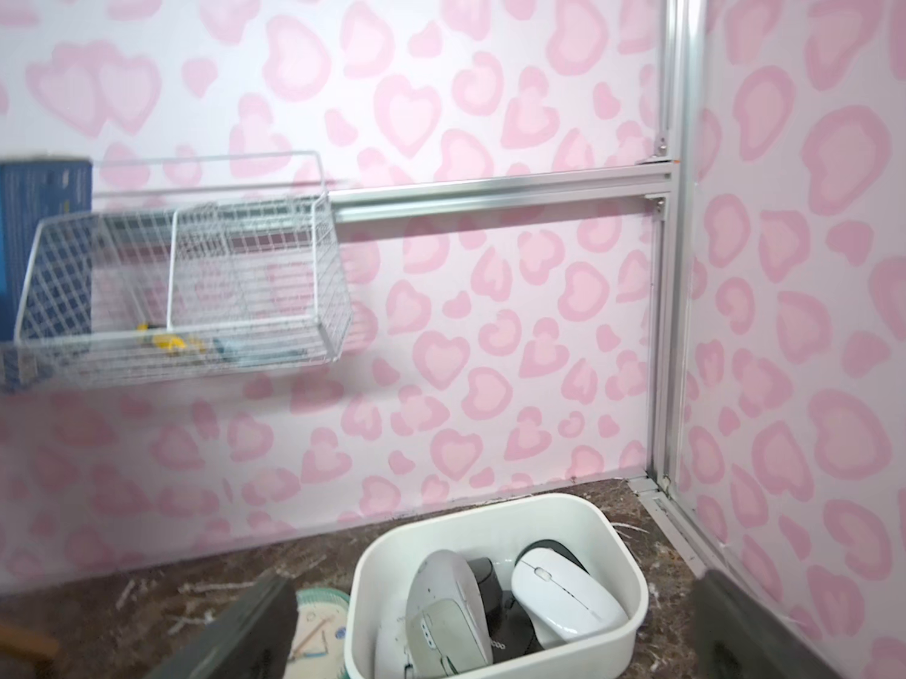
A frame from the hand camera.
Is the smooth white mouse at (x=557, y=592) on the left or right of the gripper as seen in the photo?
right
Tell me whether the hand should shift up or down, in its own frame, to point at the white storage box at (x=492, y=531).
down
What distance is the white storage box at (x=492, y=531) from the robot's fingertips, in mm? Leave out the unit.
367
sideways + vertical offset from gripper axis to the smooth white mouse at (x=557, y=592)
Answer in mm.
right by 60, then down by 235
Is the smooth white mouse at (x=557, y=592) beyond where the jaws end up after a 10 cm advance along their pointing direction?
Yep
